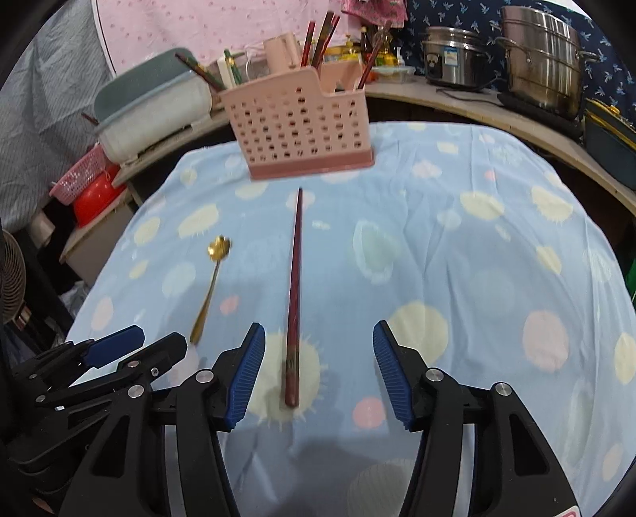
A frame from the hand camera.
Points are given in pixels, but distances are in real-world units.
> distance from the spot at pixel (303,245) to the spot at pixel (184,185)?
Approx. 31.4 cm
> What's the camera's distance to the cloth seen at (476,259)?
Approx. 17.3 cm
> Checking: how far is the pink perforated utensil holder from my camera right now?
Approx. 27.1 cm
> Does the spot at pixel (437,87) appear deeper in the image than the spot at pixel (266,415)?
Yes
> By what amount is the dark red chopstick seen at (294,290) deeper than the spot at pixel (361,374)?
Approx. 5.1 cm
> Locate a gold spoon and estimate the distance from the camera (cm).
(211,282), 21.9 cm
